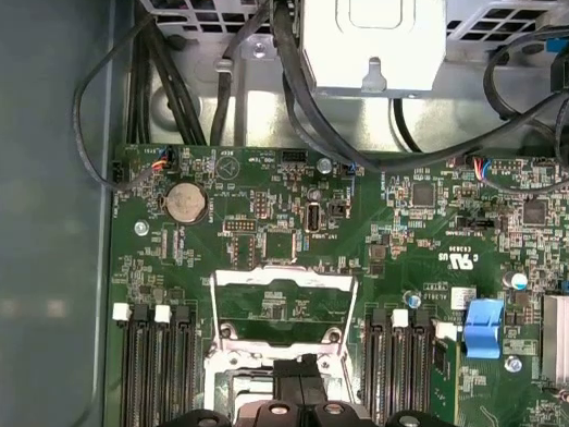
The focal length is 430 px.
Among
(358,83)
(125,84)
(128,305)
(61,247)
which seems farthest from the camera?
(125,84)

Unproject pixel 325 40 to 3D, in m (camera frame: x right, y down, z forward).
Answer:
(0.014, -0.058, 0.143)

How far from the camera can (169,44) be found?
237 millimetres

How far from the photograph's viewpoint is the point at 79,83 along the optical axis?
188 millimetres

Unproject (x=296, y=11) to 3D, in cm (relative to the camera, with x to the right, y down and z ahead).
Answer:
(0.4, -7.5, 15.8)

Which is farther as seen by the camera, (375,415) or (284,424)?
(375,415)

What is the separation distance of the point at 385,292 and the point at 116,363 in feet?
0.471

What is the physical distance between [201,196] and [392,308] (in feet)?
0.371

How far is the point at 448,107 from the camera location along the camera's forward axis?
9.43 inches

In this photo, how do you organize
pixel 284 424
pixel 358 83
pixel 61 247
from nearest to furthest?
1. pixel 284 424
2. pixel 358 83
3. pixel 61 247

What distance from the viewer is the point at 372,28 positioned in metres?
0.144

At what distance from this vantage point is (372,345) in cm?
22.2

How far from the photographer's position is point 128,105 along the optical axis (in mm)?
238

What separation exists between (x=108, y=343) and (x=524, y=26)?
26.5cm

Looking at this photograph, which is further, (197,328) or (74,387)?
(197,328)

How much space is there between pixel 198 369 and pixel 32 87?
0.152 m

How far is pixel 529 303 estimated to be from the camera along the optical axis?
226 mm

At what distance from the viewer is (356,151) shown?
0.631ft

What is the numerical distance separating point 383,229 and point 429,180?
0.115 ft

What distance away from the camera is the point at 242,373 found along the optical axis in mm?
220

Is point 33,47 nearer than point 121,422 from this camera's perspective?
Yes

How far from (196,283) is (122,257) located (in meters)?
0.041

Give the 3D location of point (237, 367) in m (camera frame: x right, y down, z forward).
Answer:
(-0.024, 0.078, 0.219)
